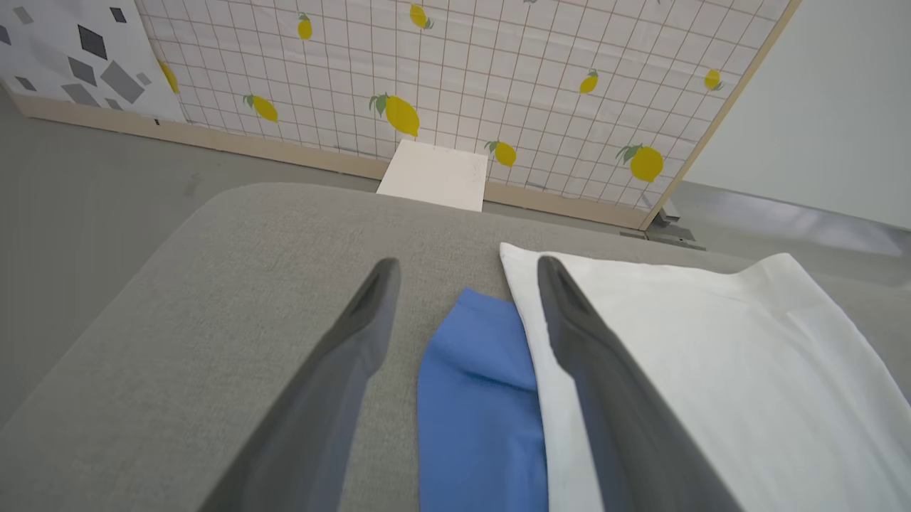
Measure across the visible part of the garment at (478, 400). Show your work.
Real size ≈ 8.1 cm
Edge pixels: (418, 402), (537, 399)
Size in pixels = √((537 - 418)² + (402 - 399)²) = 119 px
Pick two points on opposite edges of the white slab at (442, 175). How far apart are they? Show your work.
Real size ≈ 21.1 cm
Edge pixels: (388, 166), (484, 183)
Size in pixels = √((484 - 388)² + (183 - 166)²) = 97 px
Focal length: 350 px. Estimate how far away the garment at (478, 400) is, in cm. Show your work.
Distance from the camera = focal length · real size / size in pixels = 350 · 8.1 / 119 = 23.8 cm
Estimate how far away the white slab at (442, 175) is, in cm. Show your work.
Distance from the camera = focal length · real size / size in pixels = 350 · 21.1 / 97 = 76.1 cm
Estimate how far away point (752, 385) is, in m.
0.268
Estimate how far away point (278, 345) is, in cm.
24.7
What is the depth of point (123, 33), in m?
0.720
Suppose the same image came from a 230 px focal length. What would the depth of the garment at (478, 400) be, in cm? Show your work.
Distance from the camera = focal length · real size / size in pixels = 230 · 8.1 / 119 = 15.7 cm
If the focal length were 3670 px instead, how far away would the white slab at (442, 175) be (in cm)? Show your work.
Distance from the camera = focal length · real size / size in pixels = 3670 · 21.1 / 97 = 798.3 cm
